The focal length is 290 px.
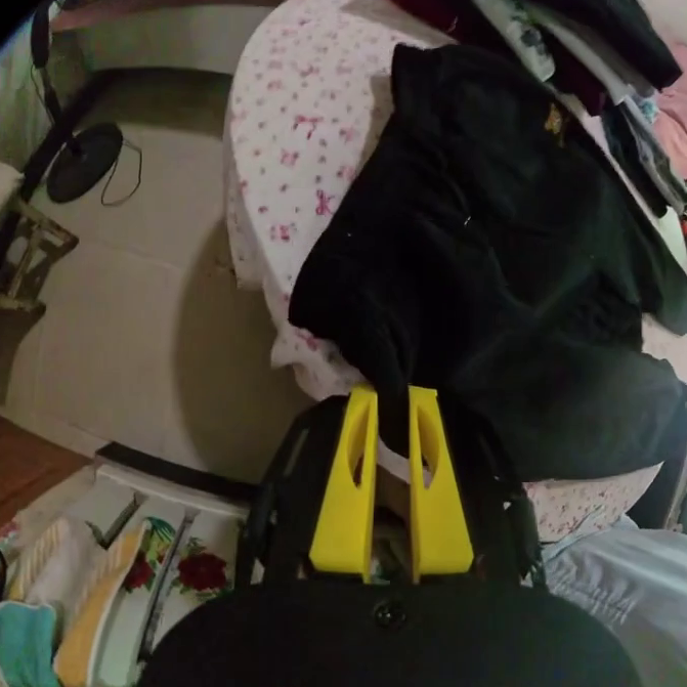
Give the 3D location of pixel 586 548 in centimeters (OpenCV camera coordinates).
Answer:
(35.7, 29.8, 25.1)

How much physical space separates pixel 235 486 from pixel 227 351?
46.9 cm

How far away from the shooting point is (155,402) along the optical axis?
2.998 feet

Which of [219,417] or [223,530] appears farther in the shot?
[219,417]

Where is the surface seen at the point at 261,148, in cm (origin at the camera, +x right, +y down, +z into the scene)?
(-7.7, -17.0, 22.2)

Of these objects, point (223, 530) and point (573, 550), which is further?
point (223, 530)

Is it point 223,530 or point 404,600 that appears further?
point 223,530

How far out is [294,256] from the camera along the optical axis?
0.221 metres

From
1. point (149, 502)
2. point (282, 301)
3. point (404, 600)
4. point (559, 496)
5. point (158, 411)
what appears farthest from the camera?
point (158, 411)

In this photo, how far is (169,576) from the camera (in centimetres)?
34.1

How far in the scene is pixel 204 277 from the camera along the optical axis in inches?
39.06

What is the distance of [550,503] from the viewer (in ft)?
0.897

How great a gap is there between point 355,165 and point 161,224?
105.7 centimetres

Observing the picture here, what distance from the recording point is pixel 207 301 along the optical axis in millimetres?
988

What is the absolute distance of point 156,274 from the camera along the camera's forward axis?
37.44 inches

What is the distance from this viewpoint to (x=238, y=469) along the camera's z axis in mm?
950

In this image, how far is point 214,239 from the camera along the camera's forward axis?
39.74 inches

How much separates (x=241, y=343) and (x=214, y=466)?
44.8cm

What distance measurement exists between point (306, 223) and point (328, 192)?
35 mm

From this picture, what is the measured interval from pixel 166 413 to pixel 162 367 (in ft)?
0.527

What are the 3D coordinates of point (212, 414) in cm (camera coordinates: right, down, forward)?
(-47.0, 23.1, 95.5)

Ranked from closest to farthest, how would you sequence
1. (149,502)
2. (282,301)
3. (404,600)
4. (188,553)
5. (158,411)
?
1. (404,600)
2. (282,301)
3. (188,553)
4. (149,502)
5. (158,411)

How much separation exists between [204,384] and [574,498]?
3.514ft
